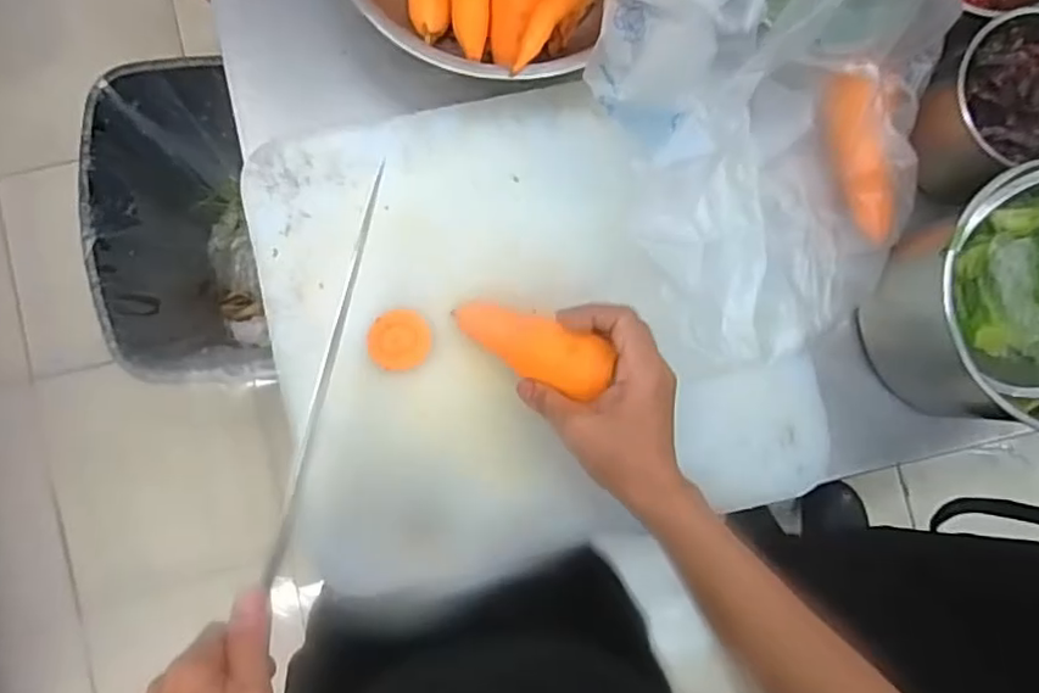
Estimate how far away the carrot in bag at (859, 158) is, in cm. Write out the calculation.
Edge pixels: (857, 70), (876, 245)
Actual span: about 13.0 cm
Span in the image = sqrt((876 - 857)^2 + (245 - 70)^2) = 176 px
Focal length: about 700 px
Depth = focal length * actual span / span in the image = 700 * 13.0 / 176 = 51.7 cm
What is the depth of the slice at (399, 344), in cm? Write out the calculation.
Edge pixels: (365, 342), (433, 342)
Actual span: about 5.0 cm
Span in the image = 433 - 365 = 68 px
Depth = focal length * actual span / span in the image = 700 * 5.0 / 68 = 51.5 cm
